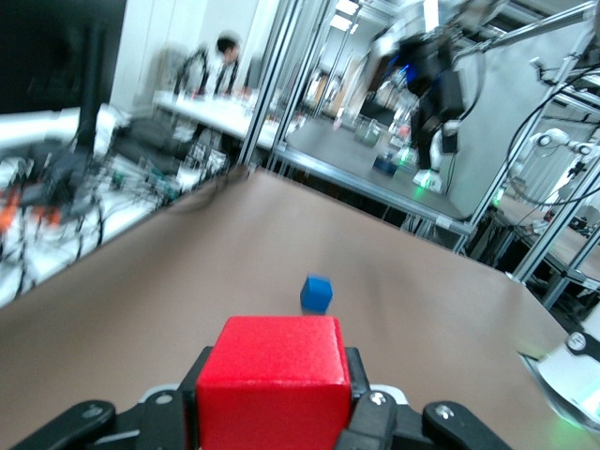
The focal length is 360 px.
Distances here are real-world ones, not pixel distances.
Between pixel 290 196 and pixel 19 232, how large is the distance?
2.738 ft

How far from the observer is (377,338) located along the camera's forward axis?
71.4cm

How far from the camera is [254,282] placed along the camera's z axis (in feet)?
2.39

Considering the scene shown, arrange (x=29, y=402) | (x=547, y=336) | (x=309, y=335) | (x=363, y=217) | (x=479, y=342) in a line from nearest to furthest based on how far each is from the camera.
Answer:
(x=309, y=335), (x=29, y=402), (x=479, y=342), (x=547, y=336), (x=363, y=217)

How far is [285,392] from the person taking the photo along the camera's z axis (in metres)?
0.11

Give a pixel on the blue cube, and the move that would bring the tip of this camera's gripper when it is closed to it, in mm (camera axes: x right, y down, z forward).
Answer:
(315,293), offset (34, 61, 530)

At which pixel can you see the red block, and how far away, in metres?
(272, 380), 0.115 metres

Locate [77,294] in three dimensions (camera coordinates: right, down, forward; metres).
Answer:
(-0.331, 0.096, 0.528)

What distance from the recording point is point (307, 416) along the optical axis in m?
0.11

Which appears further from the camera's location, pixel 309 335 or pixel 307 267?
pixel 307 267

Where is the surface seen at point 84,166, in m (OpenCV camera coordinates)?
(-0.478, -0.138, 0.789)

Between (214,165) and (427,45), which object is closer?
(427,45)

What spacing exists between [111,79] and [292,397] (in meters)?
1.18

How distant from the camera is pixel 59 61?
78.6 centimetres

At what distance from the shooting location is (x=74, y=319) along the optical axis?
0.49 meters

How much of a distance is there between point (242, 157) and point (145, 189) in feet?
1.70

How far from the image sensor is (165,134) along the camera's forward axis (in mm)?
1179

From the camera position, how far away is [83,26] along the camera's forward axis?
0.82 metres

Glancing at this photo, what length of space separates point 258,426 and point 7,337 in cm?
46.6
